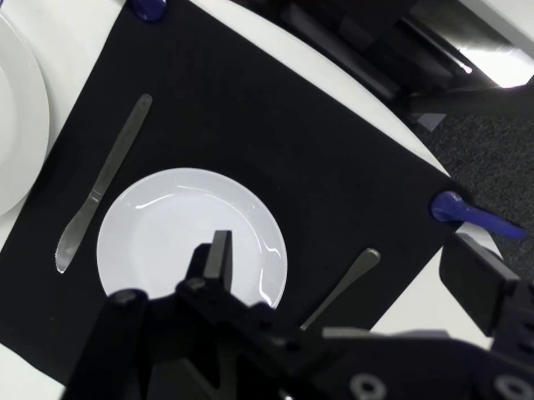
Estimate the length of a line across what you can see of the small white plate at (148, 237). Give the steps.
Actual size: about 18.2 cm
Edges: (100, 228), (284, 241)
Apparent size = sqrt((284 - 100)^2 + (241 - 228)^2) = 184 px
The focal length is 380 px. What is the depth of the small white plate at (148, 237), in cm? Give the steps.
Distance = focal length * actual size / apparent size = 380 * 18.2 / 184 = 37.6 cm
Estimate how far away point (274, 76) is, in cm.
35.1
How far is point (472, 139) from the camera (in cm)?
105.9
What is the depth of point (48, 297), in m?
0.426
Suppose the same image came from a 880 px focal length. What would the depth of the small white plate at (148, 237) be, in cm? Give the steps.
Distance = focal length * actual size / apparent size = 880 * 18.2 / 184 = 87.0 cm
